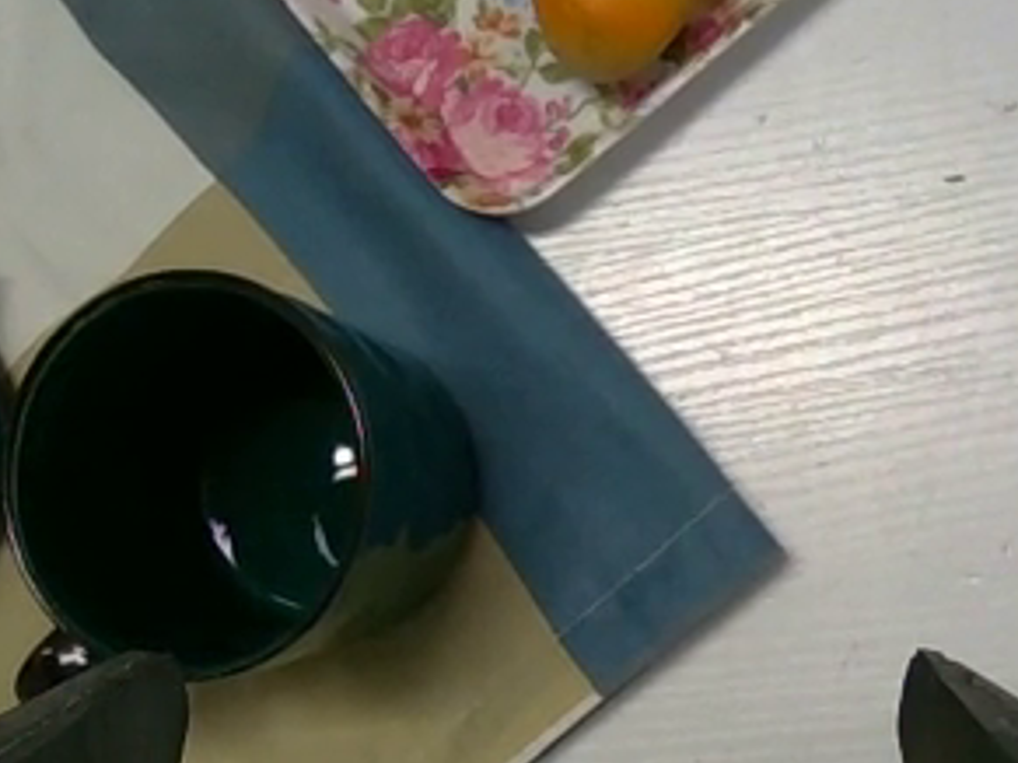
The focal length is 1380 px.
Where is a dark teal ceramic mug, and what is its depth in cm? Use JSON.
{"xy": [239, 481], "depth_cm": 37.3}
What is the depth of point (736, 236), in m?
0.356
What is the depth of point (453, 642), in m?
0.366
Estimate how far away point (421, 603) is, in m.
0.365
